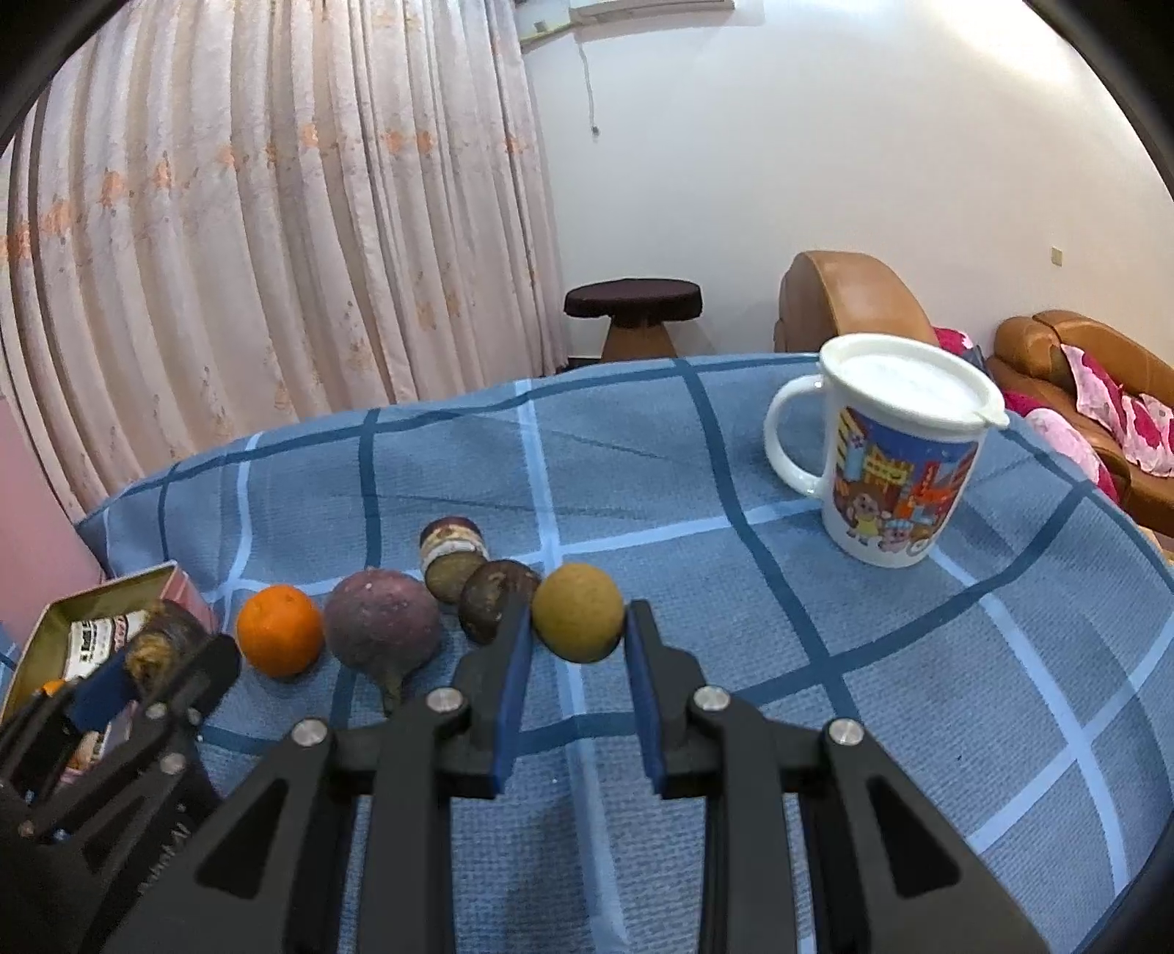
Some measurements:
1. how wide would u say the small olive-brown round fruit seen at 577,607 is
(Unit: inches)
Approximately 1.0 inches.
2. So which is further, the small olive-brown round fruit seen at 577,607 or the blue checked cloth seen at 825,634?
The farther one is the blue checked cloth.
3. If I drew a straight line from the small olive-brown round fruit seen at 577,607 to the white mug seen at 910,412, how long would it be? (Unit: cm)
Around 15.0 centimeters.
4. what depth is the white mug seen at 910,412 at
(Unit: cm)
Looks like 14.0 centimeters.
